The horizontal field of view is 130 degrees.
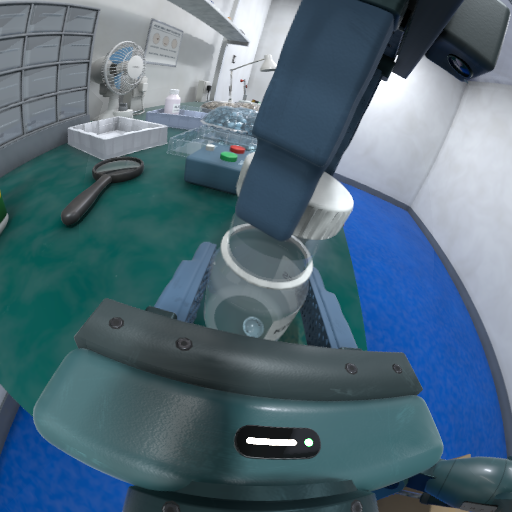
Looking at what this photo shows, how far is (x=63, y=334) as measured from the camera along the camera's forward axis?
0.110m

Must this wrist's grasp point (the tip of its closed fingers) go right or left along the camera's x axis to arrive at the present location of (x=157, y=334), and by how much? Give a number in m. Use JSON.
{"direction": "left", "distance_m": 0.028}

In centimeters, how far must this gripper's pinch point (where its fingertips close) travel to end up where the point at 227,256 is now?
4.7

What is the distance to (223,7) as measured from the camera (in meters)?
0.903

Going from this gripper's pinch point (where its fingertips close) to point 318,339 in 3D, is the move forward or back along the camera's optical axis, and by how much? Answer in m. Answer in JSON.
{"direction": "back", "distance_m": 0.053}

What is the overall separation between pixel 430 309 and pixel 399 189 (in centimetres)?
227.4

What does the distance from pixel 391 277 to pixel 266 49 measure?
3.036m

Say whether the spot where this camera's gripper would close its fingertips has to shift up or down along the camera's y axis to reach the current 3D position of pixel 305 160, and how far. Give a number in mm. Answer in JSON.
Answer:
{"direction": "up", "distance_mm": 32}

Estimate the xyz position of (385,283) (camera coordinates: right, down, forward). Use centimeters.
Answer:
(97.1, 20.6, 149.9)

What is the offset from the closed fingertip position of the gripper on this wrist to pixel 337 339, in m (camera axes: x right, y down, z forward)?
(0.034, 0.029, -0.063)

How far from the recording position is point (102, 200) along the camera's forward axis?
229 millimetres

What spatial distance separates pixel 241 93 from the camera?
2.356m

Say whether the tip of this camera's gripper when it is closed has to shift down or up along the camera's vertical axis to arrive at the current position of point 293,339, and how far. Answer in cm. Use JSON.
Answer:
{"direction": "down", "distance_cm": 5.5}

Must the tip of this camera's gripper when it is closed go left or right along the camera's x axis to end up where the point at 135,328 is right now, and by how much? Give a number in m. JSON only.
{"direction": "left", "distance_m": 0.035}

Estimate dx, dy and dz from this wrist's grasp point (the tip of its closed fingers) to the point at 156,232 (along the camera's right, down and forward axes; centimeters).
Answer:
(-10.1, -3.1, 5.8)

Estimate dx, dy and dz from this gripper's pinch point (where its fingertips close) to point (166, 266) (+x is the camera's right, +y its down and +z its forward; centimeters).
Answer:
(-7.8, 0.1, 3.0)

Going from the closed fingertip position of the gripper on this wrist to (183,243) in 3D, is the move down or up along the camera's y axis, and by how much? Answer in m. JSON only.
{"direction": "up", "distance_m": 0.020}

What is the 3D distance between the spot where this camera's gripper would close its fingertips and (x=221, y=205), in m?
0.149

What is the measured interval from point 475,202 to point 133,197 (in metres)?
3.049

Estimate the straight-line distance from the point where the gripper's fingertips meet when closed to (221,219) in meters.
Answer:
0.119
